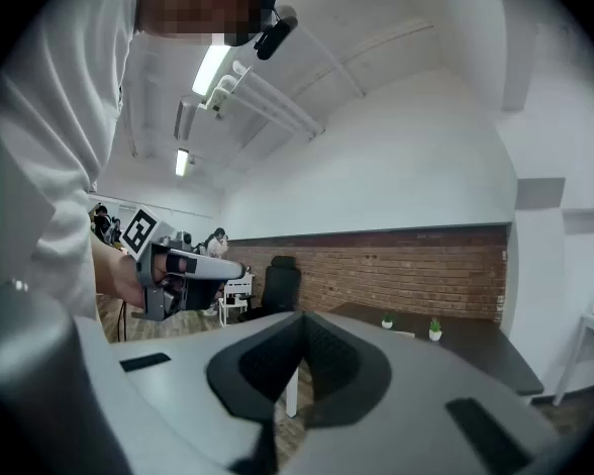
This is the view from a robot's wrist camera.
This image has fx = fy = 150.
Can you tell how far point <286, 184> is from the camera in m? Round it. 2.2
Quick one: depth of point <281, 211> in m? Round it. 2.2
Work out how far point <384, 197> is from the camera's viewpoint. I need it in m. Round it. 1.1
What's the distance from my viewpoint to point <421, 194> in m? Round it. 0.9
Which is further into the scene, point <416, 321> or point <323, 295>? point <323, 295>
What is the distance between the camera and point <292, 179> in m? Round it. 2.1
